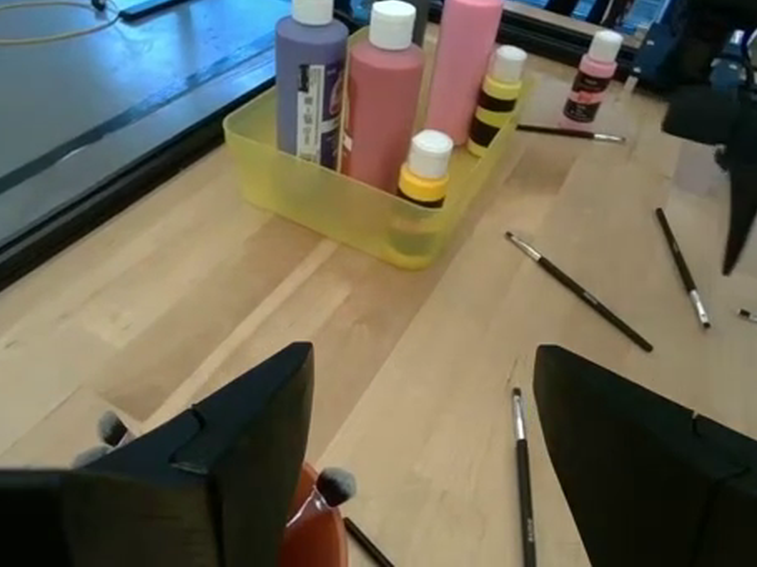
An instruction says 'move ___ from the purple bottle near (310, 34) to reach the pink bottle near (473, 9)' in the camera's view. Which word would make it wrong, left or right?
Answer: left
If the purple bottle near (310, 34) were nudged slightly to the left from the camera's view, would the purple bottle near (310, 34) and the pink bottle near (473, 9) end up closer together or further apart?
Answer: further apart
